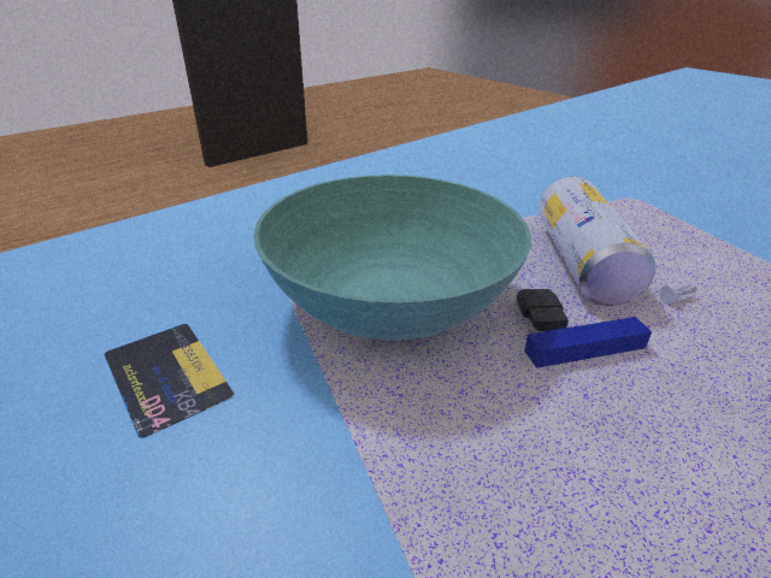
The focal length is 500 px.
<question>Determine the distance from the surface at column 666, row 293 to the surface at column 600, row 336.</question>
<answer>9 cm</answer>
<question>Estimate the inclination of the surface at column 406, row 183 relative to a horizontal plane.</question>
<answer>73°</answer>
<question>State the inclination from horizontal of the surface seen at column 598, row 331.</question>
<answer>0°</answer>
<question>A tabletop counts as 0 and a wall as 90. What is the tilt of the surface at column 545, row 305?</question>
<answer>7°</answer>
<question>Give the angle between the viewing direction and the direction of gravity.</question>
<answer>56°</answer>
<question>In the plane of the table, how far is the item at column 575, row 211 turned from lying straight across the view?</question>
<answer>89°</answer>
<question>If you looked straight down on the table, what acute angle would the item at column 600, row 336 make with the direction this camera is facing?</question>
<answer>75°</answer>
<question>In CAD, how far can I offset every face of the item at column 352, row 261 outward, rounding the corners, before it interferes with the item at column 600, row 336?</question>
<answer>3 cm</answer>
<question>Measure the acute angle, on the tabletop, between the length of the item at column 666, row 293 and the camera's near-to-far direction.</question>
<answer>70°</answer>
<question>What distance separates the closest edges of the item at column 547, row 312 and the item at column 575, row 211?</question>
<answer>2 cm</answer>
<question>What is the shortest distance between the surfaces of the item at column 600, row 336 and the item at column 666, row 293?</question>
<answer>5 cm</answer>
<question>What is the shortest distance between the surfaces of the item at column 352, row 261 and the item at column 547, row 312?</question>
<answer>3 cm</answer>
